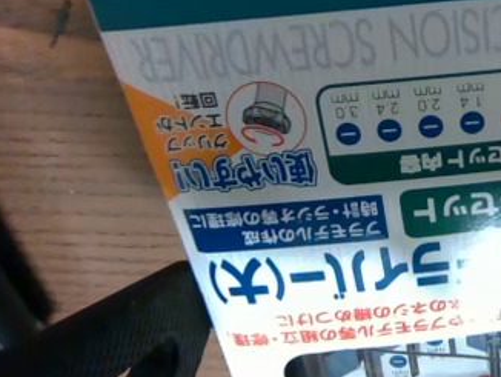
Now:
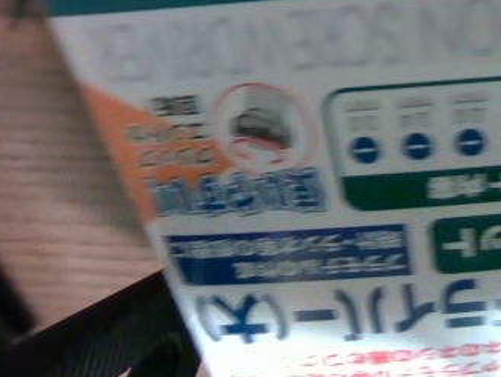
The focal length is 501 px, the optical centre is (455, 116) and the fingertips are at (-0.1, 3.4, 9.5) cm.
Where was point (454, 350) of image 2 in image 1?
[424, 306]
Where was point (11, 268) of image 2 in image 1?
[36, 256]
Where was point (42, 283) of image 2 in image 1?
[64, 270]
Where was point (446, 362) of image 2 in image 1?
[418, 317]
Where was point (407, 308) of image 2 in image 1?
[384, 269]
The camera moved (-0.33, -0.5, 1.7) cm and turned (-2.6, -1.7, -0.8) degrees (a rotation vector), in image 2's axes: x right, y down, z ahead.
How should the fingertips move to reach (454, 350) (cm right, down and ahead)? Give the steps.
Match in image 1: (424, 306)
Lens distortion: small
With the camera's turn undone = (424, 306) rotated by (2.6, 1.7, 0.8) degrees = (437, 280)
Parallax in y = 280 − 350 = -70 px
Pixels from centre = 280 − 116 = 164 px
Depth = (focal length × move down − pixels from centre × move ahead) ÷ parallax = (501 × (-0.5) − 164 × 1.7) ÷ (-70) = (-250.5 − 278.8) ÷ (-70) = -529.3 ÷ (-70) = 7.6 cm
Right of the camera = (x − centre x) × depth ÷ focal length = (454 − 455) × 7.6 ÷ 501 = 0.0 cm
Down from the camera = (y − centre y) × depth ÷ focal length = (350 − 116) × 7.6 ÷ 501 = 3.5 cm
From the fingertips = (right, down, depth) − fingertips = (0.0, 3.5, 7.6) − (-0.1, 3.4, 9.5) = (0.1, 0.1, -1.9) cm
Between the fingers? yes
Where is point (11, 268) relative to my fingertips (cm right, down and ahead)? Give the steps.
Match in image 1: (36, 256)
Lens distortion: small
With the camera's turn undone = (36, 256) rotated by (2.6, 1.7, 0.8) degrees = (63, 223)
Parallax in x = 63 − 11 = 52 px
Pixels from centre = 63 − 455 = -392 px
Depth = (focal length × move right − pixels from centre × move ahead) ÷ parallax = (501 × (-0.33) − (-392) × 1.7) ÷ 52 = (-165.33 − (-666.4)) ÷ 52 = 501.07 ÷ 52 = 9.6 cm
Right of the camera ≈ -8.7 cm
Down from the camera ≈ 3.0 cm
From the fingertips = (right, down, depth) − fingertips = (-8.7, 3.0, 9.6) − (-0.1, 3.4, 9.5) = (-8.6, -0.4, 0.1) cm
Between the fingers? no
